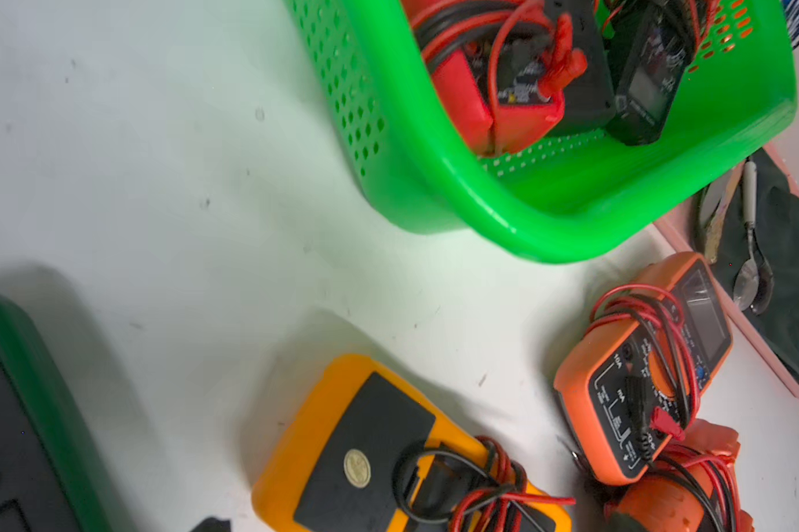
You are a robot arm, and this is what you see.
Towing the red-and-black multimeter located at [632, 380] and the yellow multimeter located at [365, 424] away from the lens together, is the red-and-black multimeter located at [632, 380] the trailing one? no
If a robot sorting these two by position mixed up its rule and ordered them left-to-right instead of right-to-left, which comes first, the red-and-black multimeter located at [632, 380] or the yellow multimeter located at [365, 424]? the yellow multimeter
